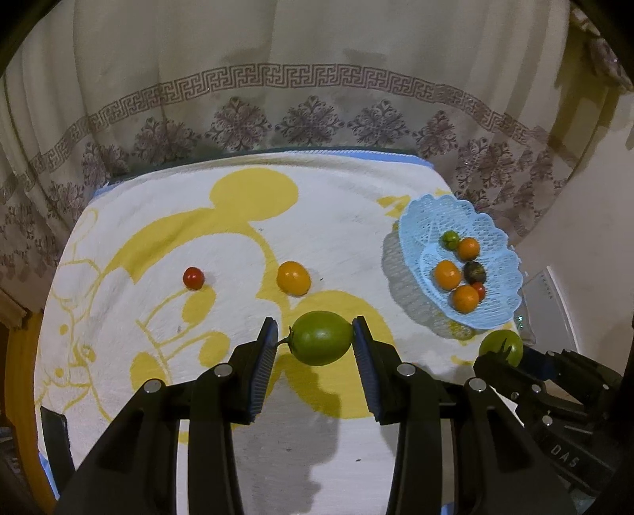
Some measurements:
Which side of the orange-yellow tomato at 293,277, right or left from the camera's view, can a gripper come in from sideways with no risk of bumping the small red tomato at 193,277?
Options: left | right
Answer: right
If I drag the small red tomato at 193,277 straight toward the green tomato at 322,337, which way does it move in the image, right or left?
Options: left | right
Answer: right
